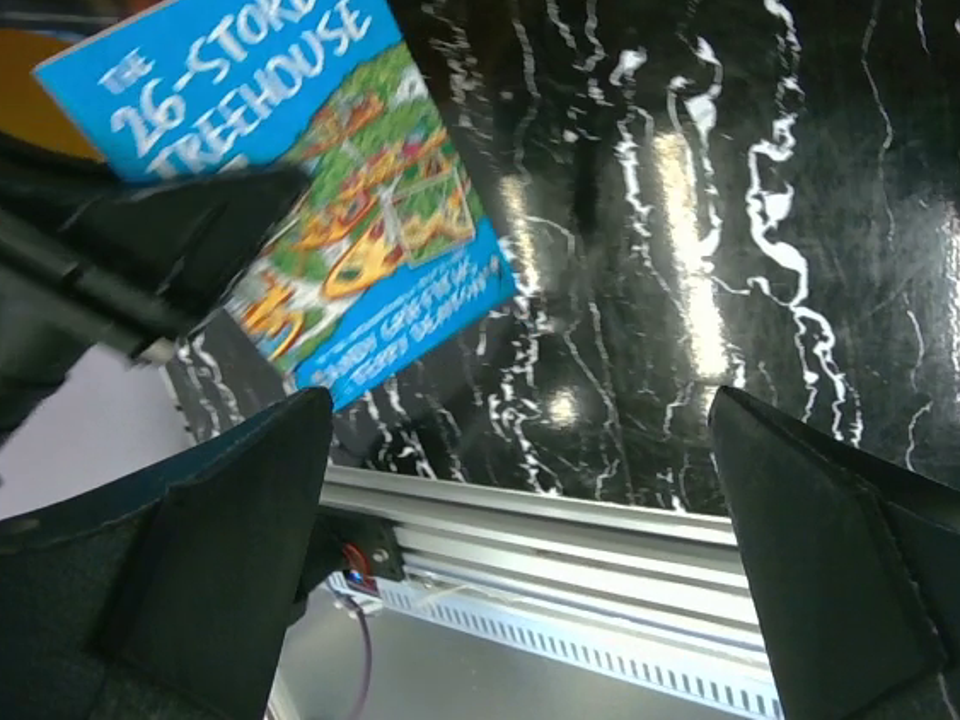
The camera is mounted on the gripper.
<question>Must the jaws be moved left so they line up with the blue book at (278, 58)?
(A) No
(B) Yes</question>
<answer>(B) Yes</answer>
<question>How far does the arm still need to advance before the fingertips are even with the blue book?
(A) 0.172 m
(B) 0.329 m</question>
<answer>(A) 0.172 m</answer>
